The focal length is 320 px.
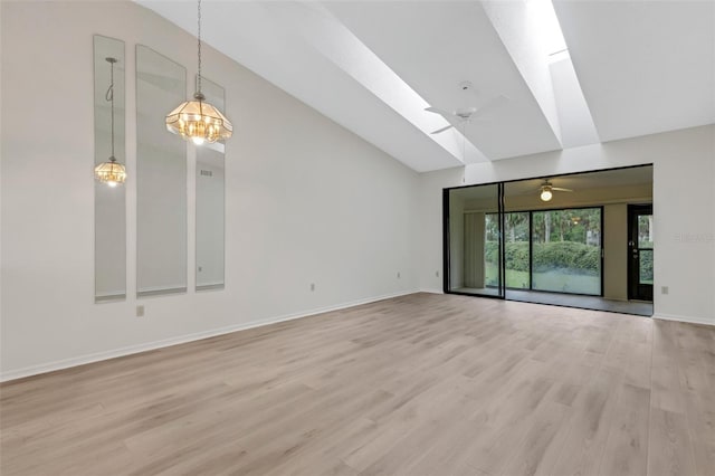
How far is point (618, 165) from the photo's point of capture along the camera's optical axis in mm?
5480

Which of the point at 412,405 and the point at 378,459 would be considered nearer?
the point at 378,459

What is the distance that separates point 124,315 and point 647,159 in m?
7.71

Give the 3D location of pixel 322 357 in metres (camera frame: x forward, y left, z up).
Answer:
(3.43, 0.37, -1.26)

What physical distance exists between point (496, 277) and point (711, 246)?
3472 millimetres

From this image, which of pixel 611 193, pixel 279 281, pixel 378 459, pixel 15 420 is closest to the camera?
pixel 378 459

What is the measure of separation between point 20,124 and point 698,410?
19.7 ft

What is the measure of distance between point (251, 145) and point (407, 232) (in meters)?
4.22

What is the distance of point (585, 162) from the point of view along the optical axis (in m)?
5.75

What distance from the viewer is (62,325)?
3.16 meters

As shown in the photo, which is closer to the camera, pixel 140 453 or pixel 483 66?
pixel 140 453

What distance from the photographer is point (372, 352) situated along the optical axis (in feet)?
11.6

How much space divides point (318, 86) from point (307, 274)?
2922mm

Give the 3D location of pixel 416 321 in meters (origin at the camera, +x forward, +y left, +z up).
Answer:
(4.95, -0.90, -1.27)

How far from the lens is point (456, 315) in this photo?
530 cm

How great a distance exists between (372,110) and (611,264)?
681cm

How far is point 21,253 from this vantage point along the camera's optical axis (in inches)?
117

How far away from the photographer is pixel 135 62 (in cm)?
365

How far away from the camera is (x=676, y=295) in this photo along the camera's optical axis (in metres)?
4.94

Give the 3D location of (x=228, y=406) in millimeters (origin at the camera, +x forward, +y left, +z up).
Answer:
(2410, 960, -1251)

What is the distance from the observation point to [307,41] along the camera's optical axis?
13.0 feet

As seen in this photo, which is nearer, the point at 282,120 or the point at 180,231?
the point at 180,231

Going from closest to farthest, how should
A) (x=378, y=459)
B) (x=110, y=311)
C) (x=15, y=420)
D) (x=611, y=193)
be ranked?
(x=378, y=459), (x=15, y=420), (x=110, y=311), (x=611, y=193)
